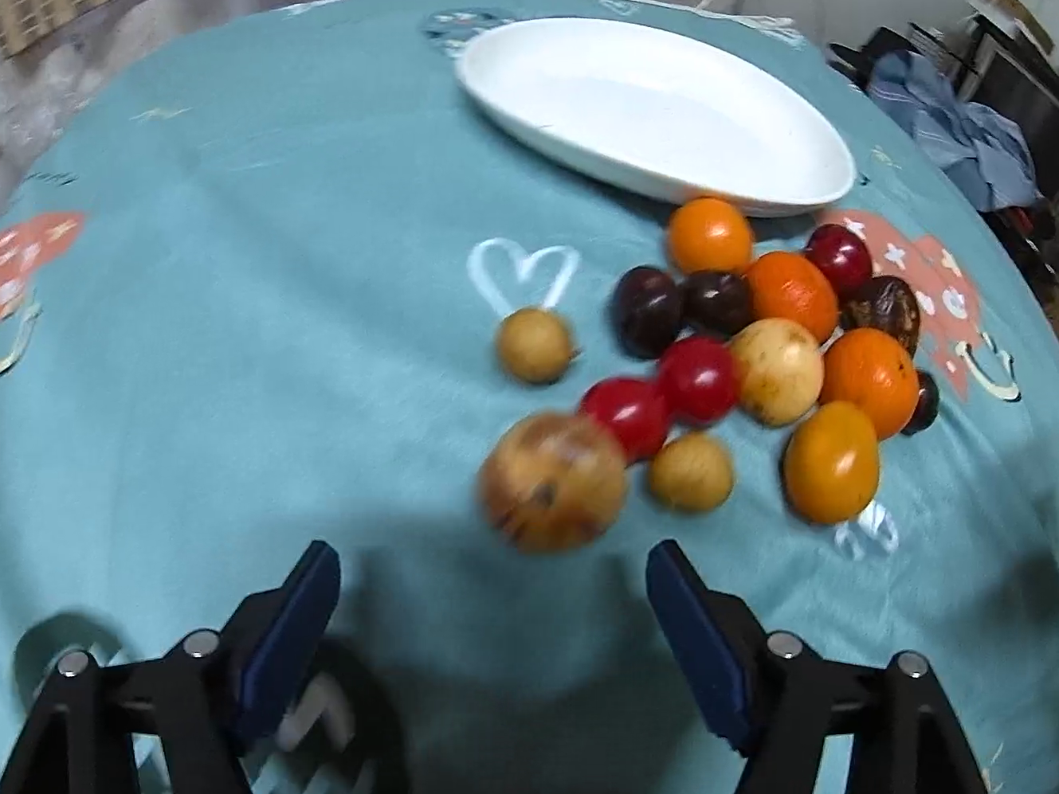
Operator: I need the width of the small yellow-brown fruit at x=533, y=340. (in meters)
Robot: 0.026 metres.
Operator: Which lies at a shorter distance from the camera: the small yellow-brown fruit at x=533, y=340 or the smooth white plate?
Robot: The small yellow-brown fruit.
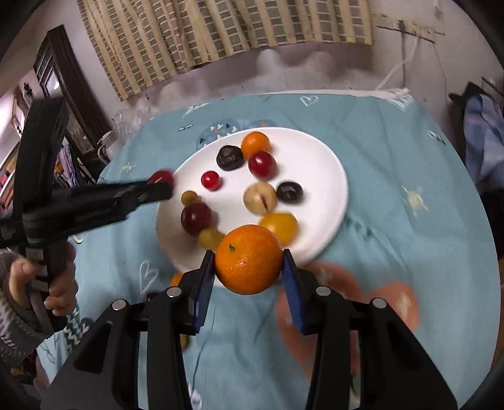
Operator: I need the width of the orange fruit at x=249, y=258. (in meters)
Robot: 0.042 metres.
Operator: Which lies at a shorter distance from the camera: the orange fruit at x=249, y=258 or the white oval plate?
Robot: The orange fruit.
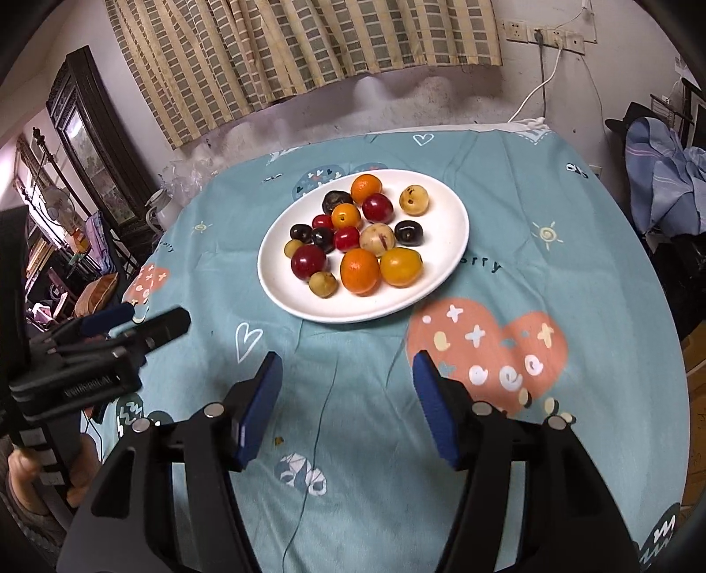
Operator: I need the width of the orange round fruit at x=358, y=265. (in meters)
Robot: 0.038 metres.
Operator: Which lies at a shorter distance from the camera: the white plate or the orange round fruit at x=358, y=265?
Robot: The orange round fruit.
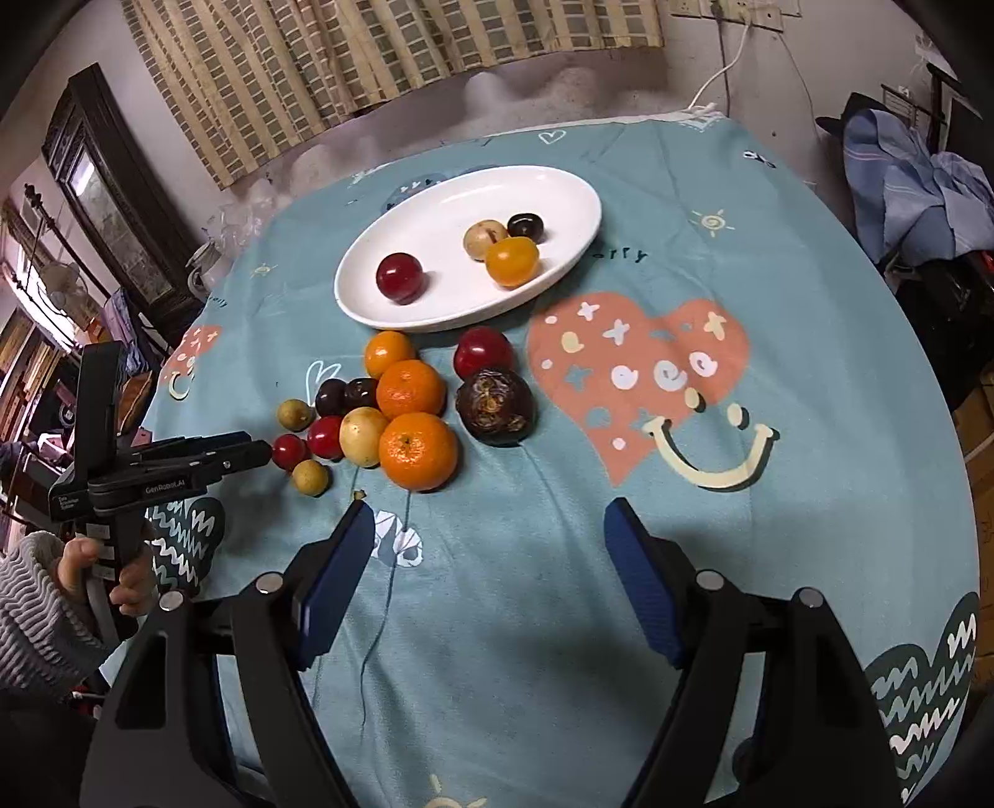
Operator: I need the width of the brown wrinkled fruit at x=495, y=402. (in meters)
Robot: 0.042 metres.
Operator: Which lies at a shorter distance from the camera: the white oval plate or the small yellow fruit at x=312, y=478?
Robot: The small yellow fruit.
